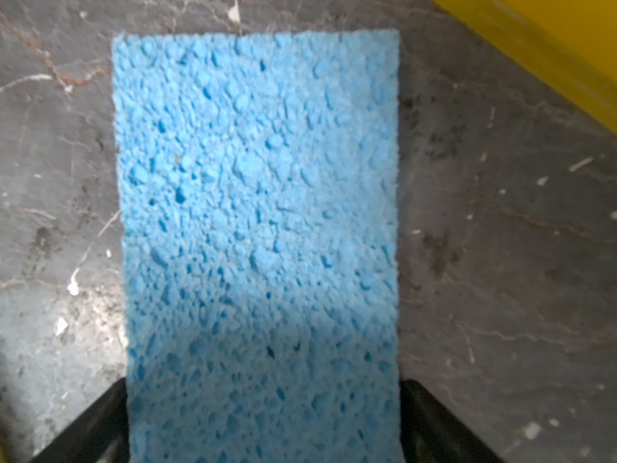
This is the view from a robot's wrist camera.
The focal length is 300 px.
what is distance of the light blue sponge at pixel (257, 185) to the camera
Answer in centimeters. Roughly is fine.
Around 8 cm
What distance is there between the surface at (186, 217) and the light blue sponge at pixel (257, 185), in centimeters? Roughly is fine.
Around 2 cm
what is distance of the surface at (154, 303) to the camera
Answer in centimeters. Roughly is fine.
Around 7 cm
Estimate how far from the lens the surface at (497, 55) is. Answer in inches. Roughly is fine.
Around 4 in
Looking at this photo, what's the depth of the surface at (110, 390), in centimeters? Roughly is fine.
Around 7 cm
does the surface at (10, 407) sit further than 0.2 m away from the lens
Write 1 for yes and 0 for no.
0
